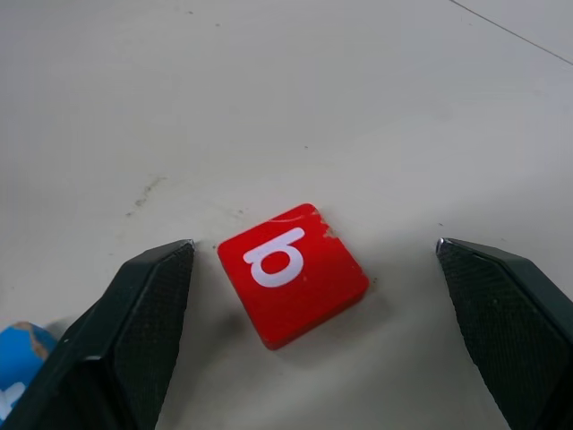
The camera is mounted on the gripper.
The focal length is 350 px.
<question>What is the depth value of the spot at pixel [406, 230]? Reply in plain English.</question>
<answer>In this image, the depth of the spot at pixel [406, 230] is roughly 10.5 centimetres.</answer>
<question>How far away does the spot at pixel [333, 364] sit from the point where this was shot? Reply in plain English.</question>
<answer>The estimated depth of the spot at pixel [333, 364] from the camera is 8.5 centimetres.</answer>
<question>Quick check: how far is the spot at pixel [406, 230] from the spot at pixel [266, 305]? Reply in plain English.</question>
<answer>The spot at pixel [406, 230] and the spot at pixel [266, 305] are 4.8 centimetres apart.</answer>
